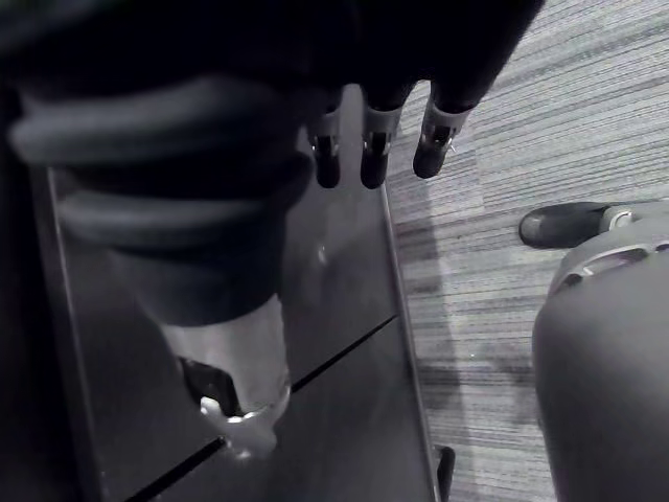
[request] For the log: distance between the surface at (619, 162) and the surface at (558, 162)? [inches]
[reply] 3.1
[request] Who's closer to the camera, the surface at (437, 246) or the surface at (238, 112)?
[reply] surface at (238, 112)
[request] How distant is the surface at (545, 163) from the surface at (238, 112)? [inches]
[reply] 24.5
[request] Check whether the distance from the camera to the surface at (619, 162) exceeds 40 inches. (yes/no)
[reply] No.
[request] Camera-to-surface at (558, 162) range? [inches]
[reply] 20.1
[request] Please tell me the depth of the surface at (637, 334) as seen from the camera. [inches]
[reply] 5.0
